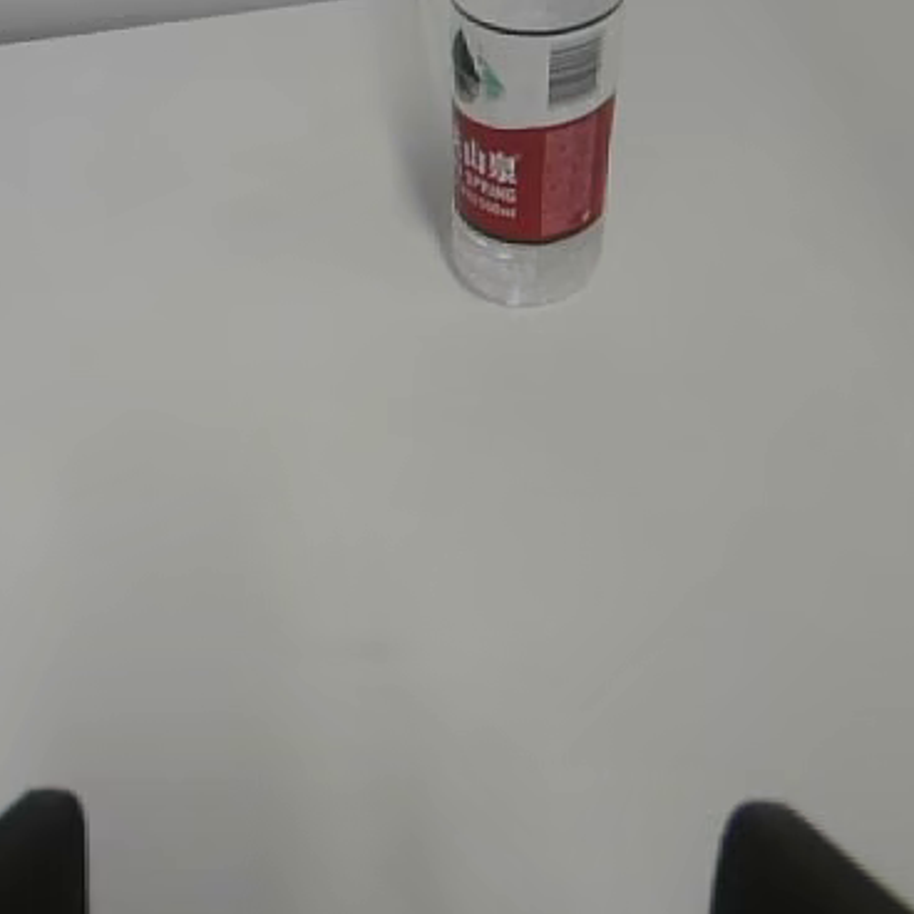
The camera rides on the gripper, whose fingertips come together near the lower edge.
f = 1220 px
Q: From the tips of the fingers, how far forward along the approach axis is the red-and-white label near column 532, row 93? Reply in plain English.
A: The approach-axis offset between the TCP and the red-and-white label near column 532, row 93 is 13.8 inches.
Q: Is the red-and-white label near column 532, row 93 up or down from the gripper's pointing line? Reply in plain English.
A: To aim directly at the red-and-white label near column 532, row 93, the end effector must shift, in its own frame, up.
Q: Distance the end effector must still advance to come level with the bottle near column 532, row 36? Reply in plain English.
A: Along where the gripper points, the separation between its tips and the bottle near column 532, row 36 is 13.4 inches.
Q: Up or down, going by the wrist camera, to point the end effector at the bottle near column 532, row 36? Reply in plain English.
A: To point straight at the bottle near column 532, row 36, the robot's hand shifts in its camera picture up.
